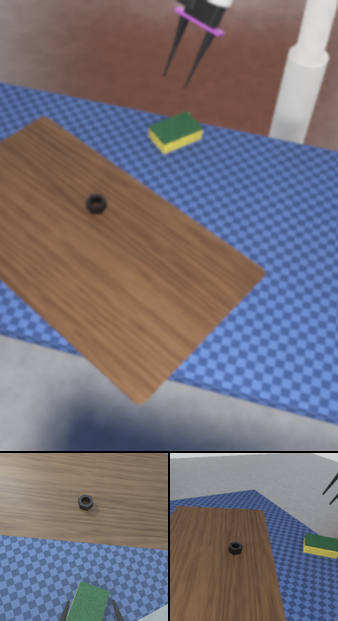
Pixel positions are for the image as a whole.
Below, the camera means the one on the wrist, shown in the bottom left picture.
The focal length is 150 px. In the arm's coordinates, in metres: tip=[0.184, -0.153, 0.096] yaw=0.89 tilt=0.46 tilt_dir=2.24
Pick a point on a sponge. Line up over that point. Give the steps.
Sponge: pixel (88, 603)
Going straight down, the gripper lands at: (83, 596)
Gap right in the picture ≈ 0.009 m
Gap up in the picture ≈ -0.012 m
Picture right, in the arm's axes = (cos(yaw), sin(yaw)) = (cos(0.89), sin(0.89)) = (0.629, 0.777)
Picture up, in the arm's axes = (-sin(yaw), cos(yaw)) = (-0.777, 0.629)
Move = gap right × picture right + gap up × picture up = 0.009 × (0.629, 0.777) + (-0.012) × (-0.777, 0.629) = (0.015, -0.001) m
Goal = tip + move = (0.184, -0.153) + (0.015, -0.001) = (0.199, -0.154) m
Distance to move = √(0.015² + (-0.001)²) = 0.015 m
Lined up before moving (within 0.02 m)? 0.015 < 0.02, so yes
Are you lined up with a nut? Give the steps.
Nut: pixel (86, 499)
Going straight down, the gripper lands at: (83, 596)
Gap right in the picture ≈ 0.008 m
Gap up in the picture ≈ 0.219 m
Picture right, in the arm's axes = (cos(yaw), sin(yaw)) = (cos(0.89), sin(0.89)) = (0.629, 0.777)
Picture up, in the arm's axes = (-sin(yaw), cos(yaw)) = (-0.777, 0.629)
Move = gap right × picture right + gap up × picture up = 0.008 × (0.629, 0.777) + 0.219 × (-0.777, 0.629) = (-0.165, 0.144) m
Goal = tip + move = (0.184, -0.153) + (-0.165, 0.144) = (0.019, -0.009) m
Distance to move = √((-0.165)² + 0.144²) = 0.219 m
Lined up (within 0.02 m)? 0.219 ≥ 0.02, so no
